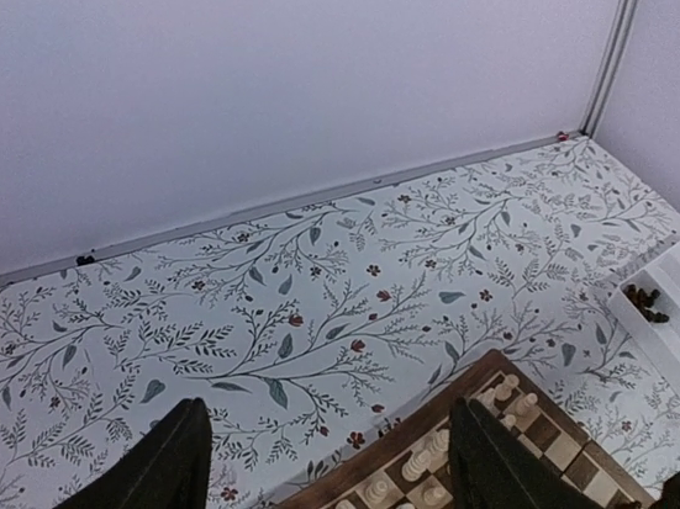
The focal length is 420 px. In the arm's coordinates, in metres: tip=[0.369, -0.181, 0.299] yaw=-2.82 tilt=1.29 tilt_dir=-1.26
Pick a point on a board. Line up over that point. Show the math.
Board: pixel (547, 430)
Where the gripper would land: below the picture
Offset right in the picture ~ 0.216 m
Offset up in the picture ~ 0.067 m
Picture right, in the arm's axes = (cos(yaw), sin(yaw)) = (cos(-2.82), sin(-2.82)) = (-0.949, -0.316)
Picture up, in the arm's axes = (-sin(yaw), cos(yaw)) = (0.316, -0.949)
Move = offset right * picture right + offset up * picture up = 0.216 * (-0.949, -0.316) + 0.067 * (0.316, -0.949) = (-0.184, -0.132) m
New position = tip + move = (0.369, -0.181) + (-0.184, -0.132) = (0.185, -0.313) m
Distance to move = sqrt((-0.184)**2 + (-0.132)**2) = 0.226 m
Lined up to begin with (within 0.02 m)? 0.226 >= 0.02, so no
